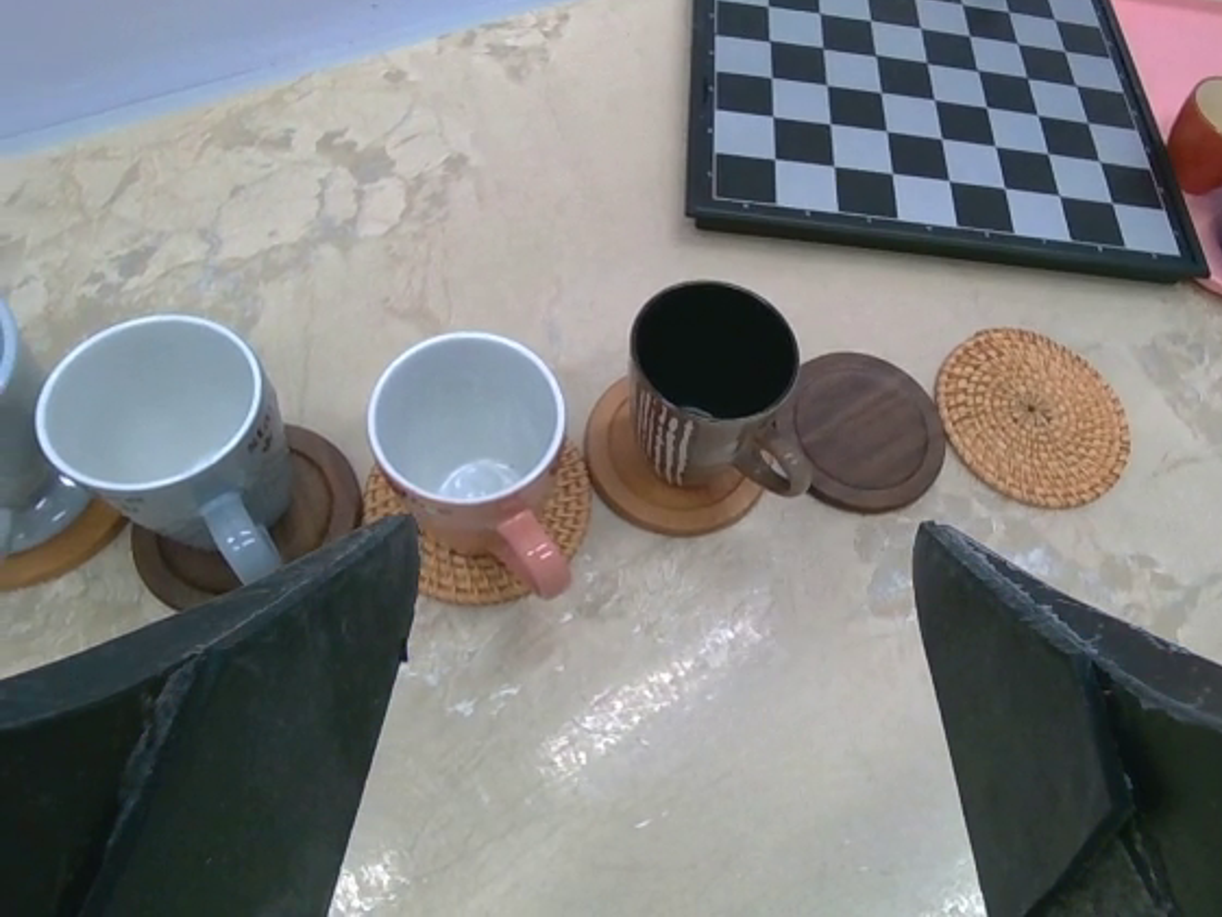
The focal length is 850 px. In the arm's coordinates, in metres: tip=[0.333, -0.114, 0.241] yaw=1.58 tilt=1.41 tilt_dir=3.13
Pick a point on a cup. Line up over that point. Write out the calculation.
Cup: at (157, 410)
Going straight down, the gripper lands at: (619, 762)
Offset right in the image ~ -0.181 m
Offset up in the image ~ 0.110 m
Image right, in the arm's axes = (cos(yaw), sin(yaw)) = (cos(1.58), sin(1.58)) = (-0.009, 1.000)
Image up, in the arm's axes = (-sin(yaw), cos(yaw)) = (-1.000, -0.009)
Move = offset right * image right + offset up * image up = -0.181 * (-0.009, 1.000) + 0.110 * (-1.000, -0.009) = (-0.108, -0.182) m
New position = tip + move = (0.333, -0.114) + (-0.108, -0.182) = (0.225, -0.296) m
Length of the move = sqrt((-0.108)**2 + (-0.182)**2) = 0.212 m
Lined up already (within 0.02 m)? 0.212 >= 0.02, so no
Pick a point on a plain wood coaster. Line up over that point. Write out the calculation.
Plain wood coaster: at (632, 491)
Going straight down, the gripper lands at: (619, 762)
Offset right in the image ~ 0.000 m
Offset up in the image ~ 0.116 m
Image right, in the arm's axes = (cos(yaw), sin(yaw)) = (cos(1.58), sin(1.58)) = (-0.009, 1.000)
Image up, in the arm's axes = (-sin(yaw), cos(yaw)) = (-1.000, -0.009)
Move = offset right * image right + offset up * image up = 0.000 * (-0.009, 1.000) + 0.116 * (-1.000, -0.009) = (-0.116, -0.001) m
New position = tip + move = (0.333, -0.114) + (-0.116, -0.001) = (0.217, -0.115) m
Length of the move = sqrt((-0.116)**2 + (-0.001)**2) = 0.116 m
Lined up already (within 0.02 m)? 0.116 >= 0.02, so no
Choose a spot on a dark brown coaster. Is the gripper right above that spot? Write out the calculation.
Dark brown coaster: at (868, 428)
Going straight down, the gripper lands at: (619, 762)
Offset right in the image ~ 0.116 m
Offset up in the image ~ 0.159 m
Image right, in the arm's axes = (cos(yaw), sin(yaw)) = (cos(1.58), sin(1.58)) = (-0.009, 1.000)
Image up, in the arm's axes = (-sin(yaw), cos(yaw)) = (-1.000, -0.009)
Move = offset right * image right + offset up * image up = 0.116 * (-0.009, 1.000) + 0.159 * (-1.000, -0.009) = (-0.160, 0.115) m
New position = tip + move = (0.333, -0.114) + (-0.160, 0.115) = (0.173, 0.001) m
Length of the move = sqrt((-0.160)**2 + 0.115**2) = 0.197 m
Lined up (within 0.02 m)? 0.197 >= 0.02, so no
